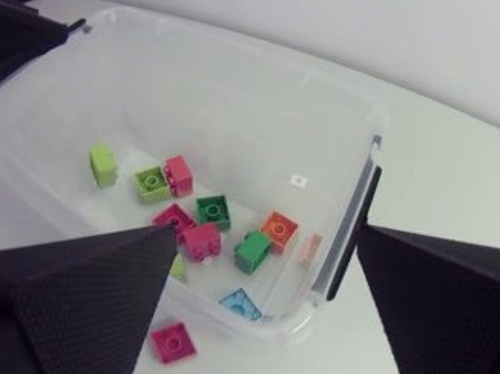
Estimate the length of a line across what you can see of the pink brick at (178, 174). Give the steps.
True span ~ 4.1 cm
Endpoints: (173, 159), (185, 195)
Span in the image = sqrt((185 - 173)**2 + (195 - 159)**2) = 38 px
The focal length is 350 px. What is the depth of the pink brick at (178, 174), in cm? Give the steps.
Distance = focal length * true span / span in the image = 350 * 4.1 / 38 = 37.8 cm
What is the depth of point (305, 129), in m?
0.283
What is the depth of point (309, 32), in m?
0.583
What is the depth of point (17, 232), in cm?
30.9
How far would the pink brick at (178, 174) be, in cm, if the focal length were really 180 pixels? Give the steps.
Distance = focal length * true span / span in the image = 180 * 4.1 / 38 = 19.4 cm
